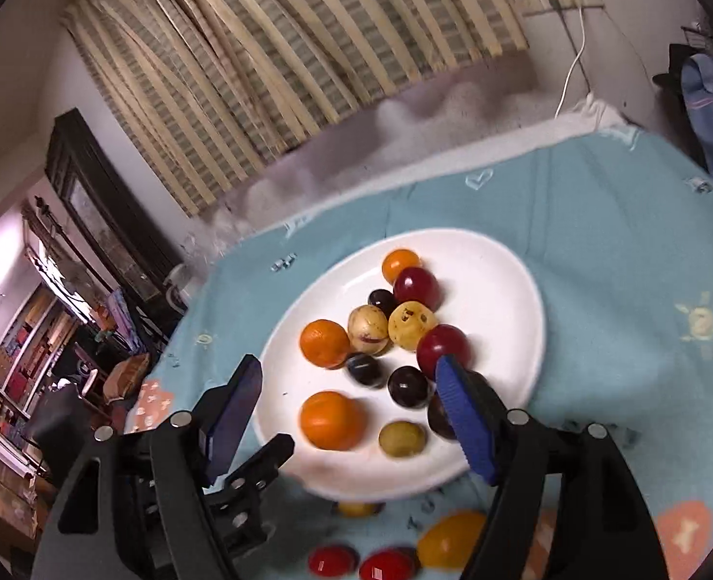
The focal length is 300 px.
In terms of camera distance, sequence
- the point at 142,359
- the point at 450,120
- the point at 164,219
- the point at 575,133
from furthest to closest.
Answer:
1. the point at 142,359
2. the point at 164,219
3. the point at 450,120
4. the point at 575,133

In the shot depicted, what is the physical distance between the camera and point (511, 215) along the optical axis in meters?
0.281

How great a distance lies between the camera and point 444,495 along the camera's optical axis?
14.8 cm

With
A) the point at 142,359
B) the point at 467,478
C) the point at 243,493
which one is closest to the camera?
the point at 243,493

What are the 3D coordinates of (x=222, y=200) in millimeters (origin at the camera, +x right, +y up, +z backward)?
(-601, 400, -1200)

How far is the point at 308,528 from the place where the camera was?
168 millimetres

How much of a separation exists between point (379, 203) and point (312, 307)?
21.0cm

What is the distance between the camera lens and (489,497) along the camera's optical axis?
132 millimetres

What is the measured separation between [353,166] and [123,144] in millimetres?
1197

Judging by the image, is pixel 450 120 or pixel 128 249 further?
pixel 128 249

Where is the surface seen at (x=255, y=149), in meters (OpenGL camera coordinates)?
(-0.338, 0.470, -0.880)

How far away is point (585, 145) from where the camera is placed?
26.1 cm

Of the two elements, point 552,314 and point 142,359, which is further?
point 142,359

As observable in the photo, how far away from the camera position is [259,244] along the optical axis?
625 millimetres

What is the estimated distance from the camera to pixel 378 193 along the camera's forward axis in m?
0.479

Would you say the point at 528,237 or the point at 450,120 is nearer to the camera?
the point at 528,237

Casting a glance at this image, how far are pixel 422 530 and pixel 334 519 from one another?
6.6 centimetres

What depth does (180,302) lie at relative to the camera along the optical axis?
96.7 centimetres

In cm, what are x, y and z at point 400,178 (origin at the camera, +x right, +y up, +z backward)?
(7.7, 19.2, -48.7)

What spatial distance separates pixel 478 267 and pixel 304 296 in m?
0.187

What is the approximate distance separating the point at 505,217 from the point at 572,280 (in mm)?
119

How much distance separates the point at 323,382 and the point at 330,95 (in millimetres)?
775

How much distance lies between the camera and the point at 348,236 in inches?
16.46
